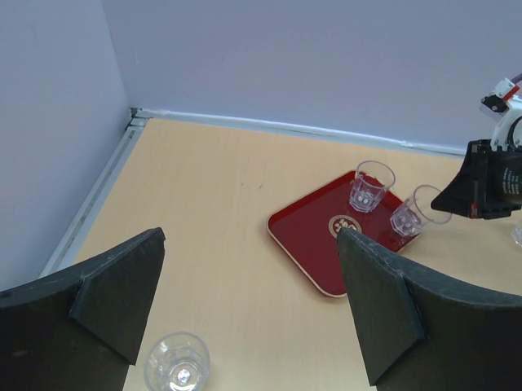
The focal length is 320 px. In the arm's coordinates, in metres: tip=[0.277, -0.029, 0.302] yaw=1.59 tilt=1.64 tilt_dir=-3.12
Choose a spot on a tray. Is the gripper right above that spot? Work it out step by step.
Tray: at (305, 227)
Spot straight below the gripper: (235, 387)
Gap right in the image ≈ 0.101 m
Gap up in the image ≈ 0.230 m
Image right, in the arm's axes = (cos(yaw), sin(yaw)) = (cos(1.59), sin(1.59)) = (-0.019, 1.000)
Image up, in the arm's axes = (-sin(yaw), cos(yaw)) = (-1.000, -0.019)
Move = gap right · image right + gap up · image up = 0.101 · (-0.019, 1.000) + 0.230 · (-1.000, -0.019) = (-0.232, 0.097) m
Target = tip + move = (0.277, -0.029) + (-0.232, 0.097) = (0.045, 0.068) m
Length of the move = √((-0.232)² + 0.097²) = 0.251 m
Lined up (within 0.02 m)? 0.251 ≥ 0.02, so no
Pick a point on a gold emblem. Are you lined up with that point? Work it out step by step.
Gold emblem: at (348, 220)
Spot straight below the gripper: (235, 387)
Gap right in the image ≈ 0.177 m
Gap up in the image ≈ 0.251 m
Image right, in the arm's axes = (cos(yaw), sin(yaw)) = (cos(1.59), sin(1.59)) = (-0.019, 1.000)
Image up, in the arm's axes = (-sin(yaw), cos(yaw)) = (-1.000, -0.019)
Move = gap right · image right + gap up · image up = 0.177 · (-0.019, 1.000) + 0.251 · (-1.000, -0.019) = (-0.254, 0.172) m
Target = tip + move = (0.277, -0.029) + (-0.254, 0.172) = (0.023, 0.143) m
Length of the move = √((-0.254)² + 0.172²) = 0.307 m
Lined up (within 0.02 m)? 0.307 ≥ 0.02, so no
